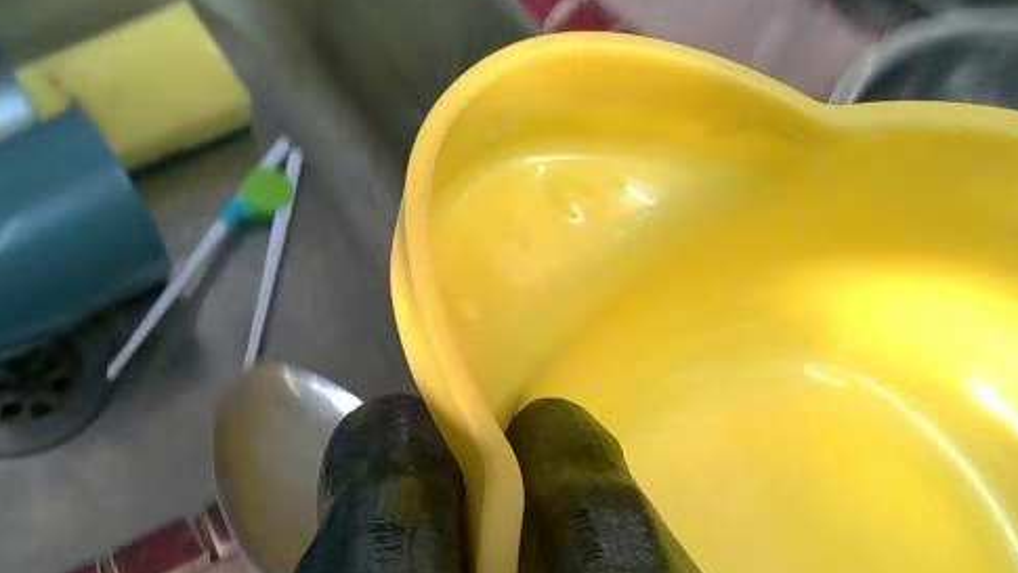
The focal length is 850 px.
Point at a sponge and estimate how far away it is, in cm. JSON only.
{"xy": [139, 82], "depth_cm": 40.3}
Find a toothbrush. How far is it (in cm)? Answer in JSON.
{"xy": [263, 196], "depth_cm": 40.3}
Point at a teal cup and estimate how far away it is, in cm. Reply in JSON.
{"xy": [13, 231], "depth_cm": 31.4}
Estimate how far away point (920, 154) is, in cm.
10.7
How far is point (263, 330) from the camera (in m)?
0.377
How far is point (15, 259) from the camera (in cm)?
31.7
